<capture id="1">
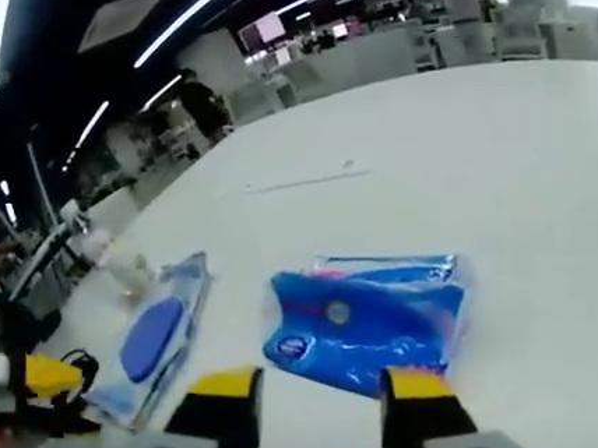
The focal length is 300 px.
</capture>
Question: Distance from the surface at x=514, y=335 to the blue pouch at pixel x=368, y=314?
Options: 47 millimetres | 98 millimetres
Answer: 98 millimetres

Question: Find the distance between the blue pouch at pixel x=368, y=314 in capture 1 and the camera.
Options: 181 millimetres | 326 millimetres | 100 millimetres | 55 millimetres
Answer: 181 millimetres

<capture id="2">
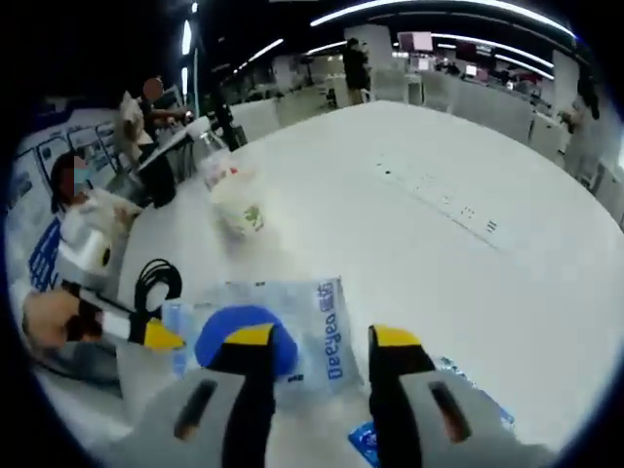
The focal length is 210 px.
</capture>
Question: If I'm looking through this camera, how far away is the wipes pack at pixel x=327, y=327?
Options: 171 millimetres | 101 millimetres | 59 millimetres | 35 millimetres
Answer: 171 millimetres

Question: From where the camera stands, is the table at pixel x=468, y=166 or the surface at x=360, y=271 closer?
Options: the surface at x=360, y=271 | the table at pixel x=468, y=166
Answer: the surface at x=360, y=271

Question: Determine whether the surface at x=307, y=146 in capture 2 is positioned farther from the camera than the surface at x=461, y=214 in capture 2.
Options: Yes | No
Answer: Yes

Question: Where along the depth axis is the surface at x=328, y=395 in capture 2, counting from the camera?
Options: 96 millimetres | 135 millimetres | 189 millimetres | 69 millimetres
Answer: 135 millimetres

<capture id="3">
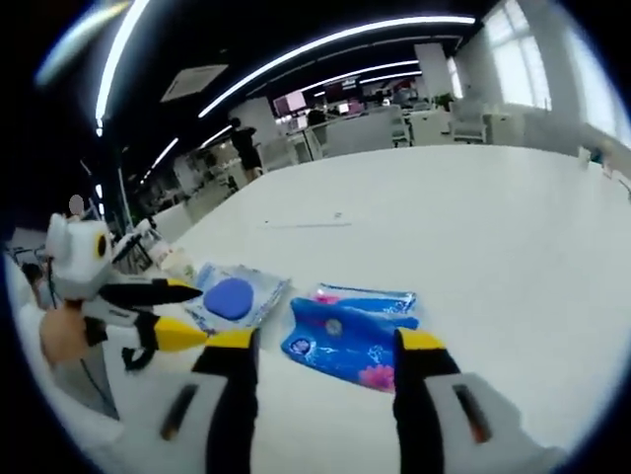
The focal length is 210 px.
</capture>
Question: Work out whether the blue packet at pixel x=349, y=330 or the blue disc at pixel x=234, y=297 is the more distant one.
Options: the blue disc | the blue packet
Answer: the blue disc

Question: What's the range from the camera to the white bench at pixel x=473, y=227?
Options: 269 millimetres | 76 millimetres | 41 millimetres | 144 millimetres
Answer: 269 millimetres

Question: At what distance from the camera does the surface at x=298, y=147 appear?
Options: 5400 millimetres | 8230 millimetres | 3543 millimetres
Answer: 3543 millimetres

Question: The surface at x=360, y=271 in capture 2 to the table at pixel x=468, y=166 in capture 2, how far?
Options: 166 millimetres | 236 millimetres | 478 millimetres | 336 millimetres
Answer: 336 millimetres

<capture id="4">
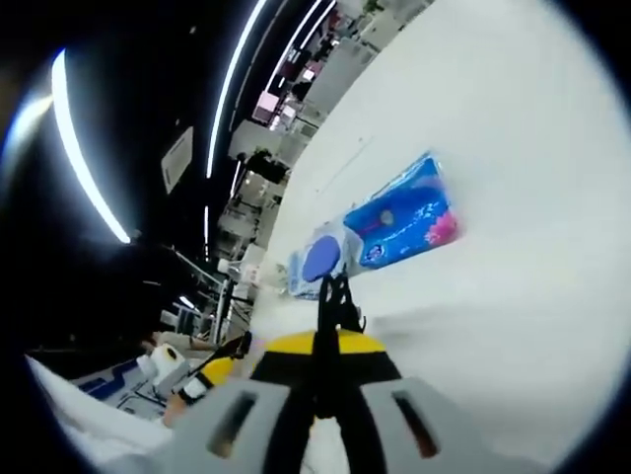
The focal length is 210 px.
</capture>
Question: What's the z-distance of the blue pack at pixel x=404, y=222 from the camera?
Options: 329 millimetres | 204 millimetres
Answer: 204 millimetres

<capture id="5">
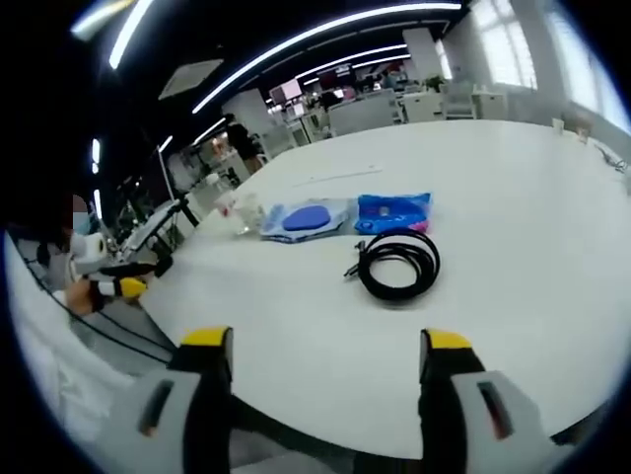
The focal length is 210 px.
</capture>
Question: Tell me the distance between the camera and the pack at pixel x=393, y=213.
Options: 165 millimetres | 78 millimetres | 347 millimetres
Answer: 347 millimetres

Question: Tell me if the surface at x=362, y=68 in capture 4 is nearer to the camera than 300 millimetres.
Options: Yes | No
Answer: No

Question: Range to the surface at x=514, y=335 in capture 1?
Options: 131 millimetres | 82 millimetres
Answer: 131 millimetres

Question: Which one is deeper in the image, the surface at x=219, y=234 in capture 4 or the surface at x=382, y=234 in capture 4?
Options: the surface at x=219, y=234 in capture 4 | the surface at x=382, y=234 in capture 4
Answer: the surface at x=219, y=234 in capture 4

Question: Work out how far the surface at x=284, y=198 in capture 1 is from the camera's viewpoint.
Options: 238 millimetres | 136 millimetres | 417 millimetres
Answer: 417 millimetres

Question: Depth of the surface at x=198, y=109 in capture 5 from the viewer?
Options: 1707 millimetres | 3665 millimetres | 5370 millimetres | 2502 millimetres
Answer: 3665 millimetres

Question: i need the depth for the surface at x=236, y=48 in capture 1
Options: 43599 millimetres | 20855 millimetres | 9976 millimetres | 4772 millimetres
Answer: 4772 millimetres

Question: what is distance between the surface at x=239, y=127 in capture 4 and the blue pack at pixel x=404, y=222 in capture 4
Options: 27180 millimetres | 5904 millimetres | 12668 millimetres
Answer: 5904 millimetres

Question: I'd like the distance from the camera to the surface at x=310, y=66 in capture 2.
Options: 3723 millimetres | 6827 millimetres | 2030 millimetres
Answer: 3723 millimetres

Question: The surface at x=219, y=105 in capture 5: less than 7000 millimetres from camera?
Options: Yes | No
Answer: Yes

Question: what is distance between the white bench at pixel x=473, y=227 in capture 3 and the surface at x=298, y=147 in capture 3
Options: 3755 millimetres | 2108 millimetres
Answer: 3755 millimetres

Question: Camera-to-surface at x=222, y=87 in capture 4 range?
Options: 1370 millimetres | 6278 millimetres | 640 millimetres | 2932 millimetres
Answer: 2932 millimetres

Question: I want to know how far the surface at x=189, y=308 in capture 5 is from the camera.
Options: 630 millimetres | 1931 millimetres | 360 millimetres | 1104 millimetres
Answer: 360 millimetres

